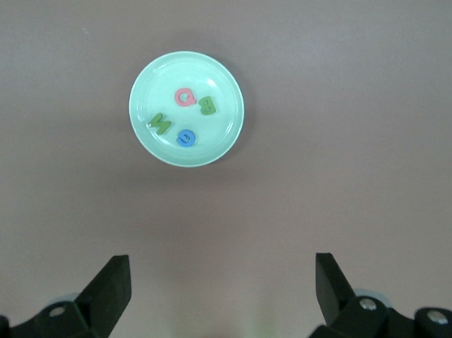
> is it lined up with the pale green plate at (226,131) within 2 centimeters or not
no
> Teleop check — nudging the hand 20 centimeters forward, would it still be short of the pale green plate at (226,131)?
yes
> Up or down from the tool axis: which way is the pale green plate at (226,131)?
up
